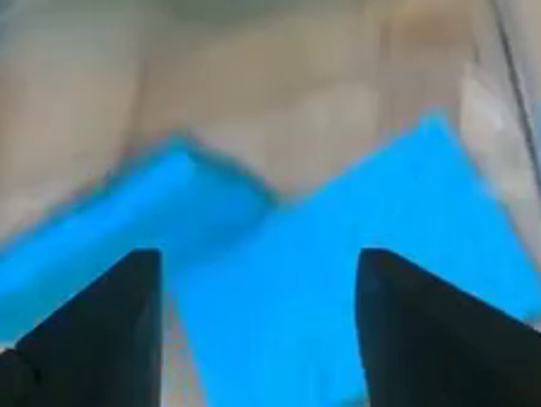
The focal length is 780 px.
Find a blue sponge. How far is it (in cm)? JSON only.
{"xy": [265, 299], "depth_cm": 22.9}
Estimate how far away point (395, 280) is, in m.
0.092
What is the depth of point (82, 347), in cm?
7.5
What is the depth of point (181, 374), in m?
0.246
